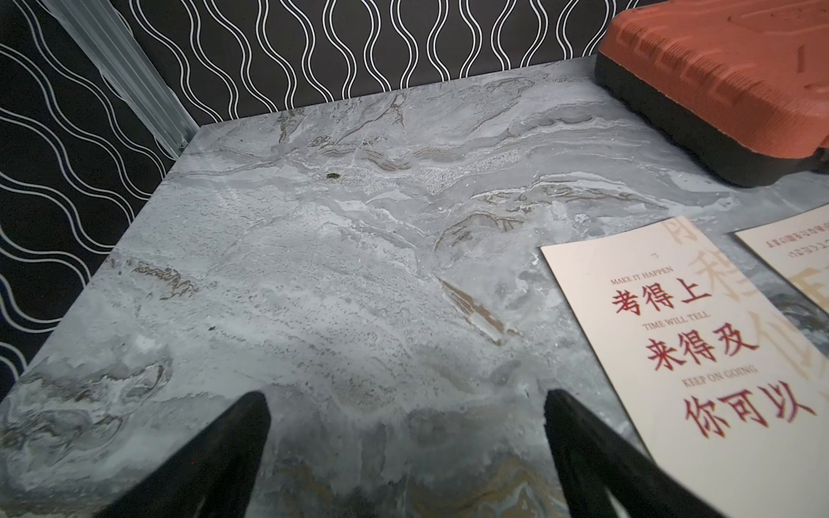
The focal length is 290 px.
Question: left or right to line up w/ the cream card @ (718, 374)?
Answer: To reach the cream card @ (718, 374), the hand has to go right.

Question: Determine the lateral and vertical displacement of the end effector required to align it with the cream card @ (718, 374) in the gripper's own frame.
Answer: The sideways and vertical offset from the gripper's axis to the cream card @ (718, 374) is 14.4cm right and 2.3cm down.

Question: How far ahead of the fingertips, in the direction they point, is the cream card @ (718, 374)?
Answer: For the fingertips to be even with the cream card @ (718, 374), the arm must advance 3.2cm.

